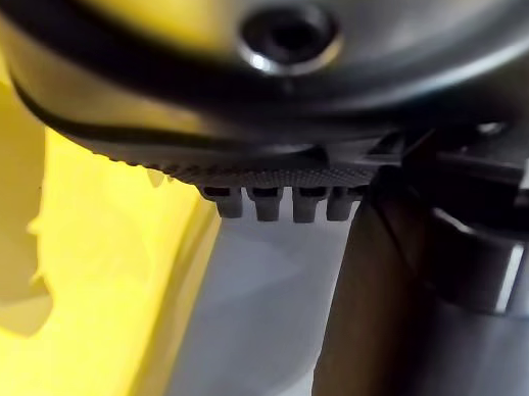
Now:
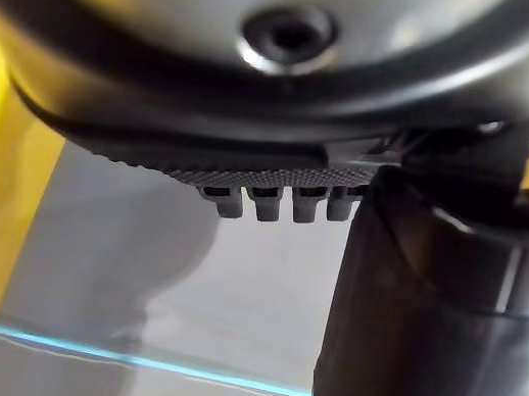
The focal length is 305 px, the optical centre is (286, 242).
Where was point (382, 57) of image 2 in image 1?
moved
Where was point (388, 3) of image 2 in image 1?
moved
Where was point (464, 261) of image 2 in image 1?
on the gripper
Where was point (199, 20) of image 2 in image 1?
moved
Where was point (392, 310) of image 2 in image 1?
on the gripper
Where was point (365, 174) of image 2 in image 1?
on the gripper
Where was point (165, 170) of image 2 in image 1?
on the gripper
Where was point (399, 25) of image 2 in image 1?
moved
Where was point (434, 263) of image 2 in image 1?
on the gripper
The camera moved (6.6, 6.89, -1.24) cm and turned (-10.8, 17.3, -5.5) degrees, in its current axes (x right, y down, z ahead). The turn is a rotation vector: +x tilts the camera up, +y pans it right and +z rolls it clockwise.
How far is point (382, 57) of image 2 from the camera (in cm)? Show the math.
In image 1: it moved, so can't triangulate
Estimated depth ≈ 4.2 cm
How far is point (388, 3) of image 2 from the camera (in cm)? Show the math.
In image 1: it moved, so can't triangulate
Estimated depth ≈ 3.8 cm
